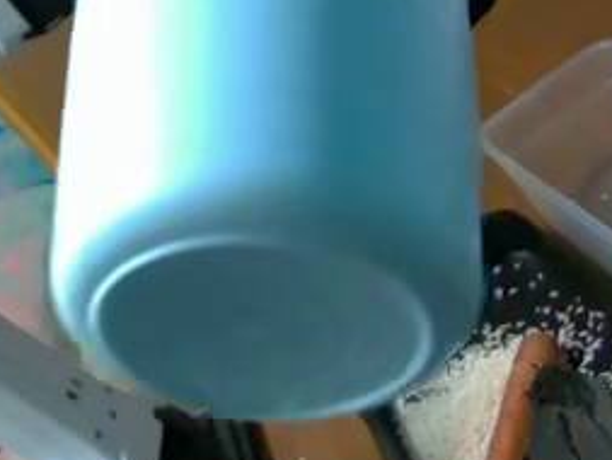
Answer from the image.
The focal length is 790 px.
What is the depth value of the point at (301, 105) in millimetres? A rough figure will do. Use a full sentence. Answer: Measured from the camera, the point at (301, 105) is 92 millimeters away.
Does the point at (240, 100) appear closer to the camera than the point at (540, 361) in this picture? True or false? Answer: True
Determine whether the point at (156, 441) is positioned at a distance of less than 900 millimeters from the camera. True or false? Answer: True
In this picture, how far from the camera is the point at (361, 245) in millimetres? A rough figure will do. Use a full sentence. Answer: In this image, the depth of the point at (361, 245) is roughly 90 millimeters.
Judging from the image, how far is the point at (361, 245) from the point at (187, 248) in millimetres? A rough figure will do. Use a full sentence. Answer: The segment joining the point at (361, 245) and the point at (187, 248) has a length of 19 millimeters.
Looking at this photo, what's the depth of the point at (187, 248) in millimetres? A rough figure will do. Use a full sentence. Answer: The camera is separated from the point at (187, 248) by 88 millimeters.
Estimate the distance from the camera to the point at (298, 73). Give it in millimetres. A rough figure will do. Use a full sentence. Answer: Relative to the camera, the point at (298, 73) sits at a depth of 96 millimeters.
